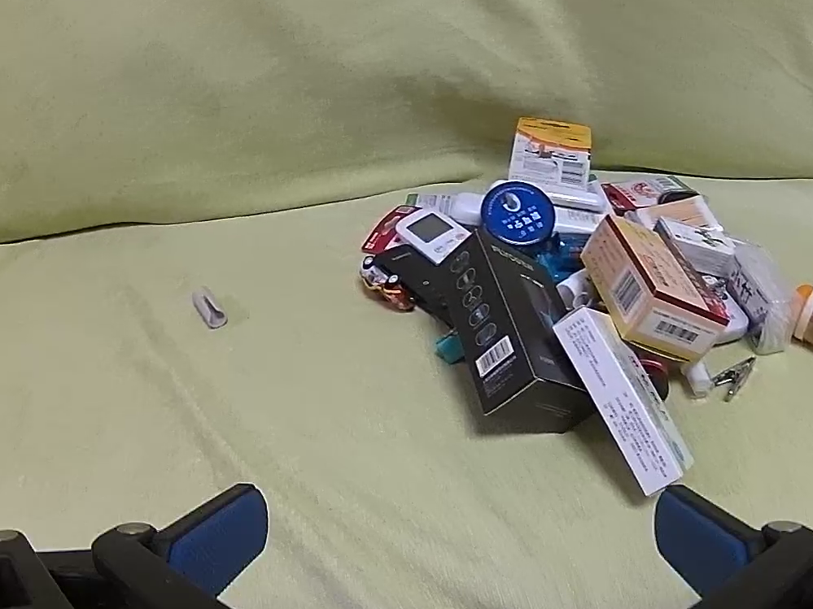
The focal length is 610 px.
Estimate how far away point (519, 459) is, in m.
0.38
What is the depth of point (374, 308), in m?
0.50
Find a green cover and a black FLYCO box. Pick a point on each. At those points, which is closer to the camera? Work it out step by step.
Green cover: at (256, 29), depth: about 55.1 cm
Black FLYCO box: at (504, 305), depth: about 37.1 cm
Compare the depths: 37.1 < 55.1
Answer: black FLYCO box
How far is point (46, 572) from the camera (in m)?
0.07
